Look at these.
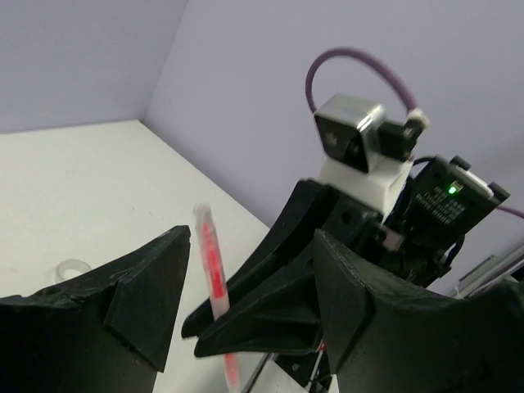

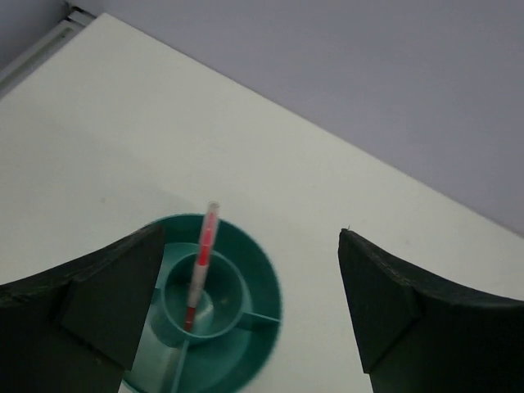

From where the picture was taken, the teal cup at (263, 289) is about 0.299 m away.
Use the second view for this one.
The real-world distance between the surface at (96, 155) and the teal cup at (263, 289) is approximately 0.251 m.
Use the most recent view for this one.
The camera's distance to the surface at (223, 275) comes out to 0.265 m.
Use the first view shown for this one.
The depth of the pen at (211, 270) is 0.159 m.
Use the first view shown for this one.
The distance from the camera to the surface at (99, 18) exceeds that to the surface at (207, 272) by 0.508 m.
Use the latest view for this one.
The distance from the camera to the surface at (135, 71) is 0.457 m.
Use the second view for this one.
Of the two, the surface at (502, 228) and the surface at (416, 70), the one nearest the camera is the surface at (416, 70).
